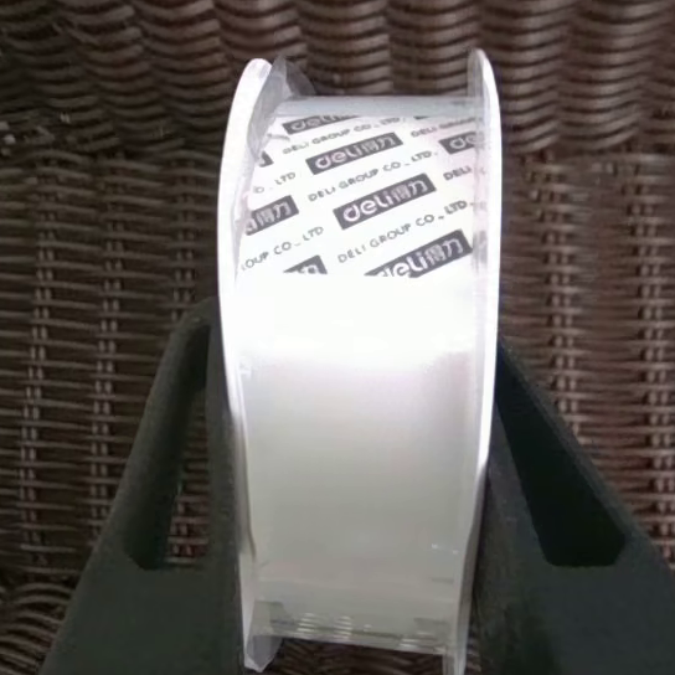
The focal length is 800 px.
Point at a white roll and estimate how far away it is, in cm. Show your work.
Pixel: (359, 176)
Opposite edges: (226, 366), (493, 371)
Span in the image = sqrt((493 - 226)**2 + (371 - 366)**2) = 267 px
Physical span ~ 4.3 cm
Depth = focal length * physical span / span in the image = 800 * 4.3 / 267 = 12.9 cm
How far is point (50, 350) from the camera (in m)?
0.23
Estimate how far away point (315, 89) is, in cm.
21.4
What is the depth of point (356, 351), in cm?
12.8
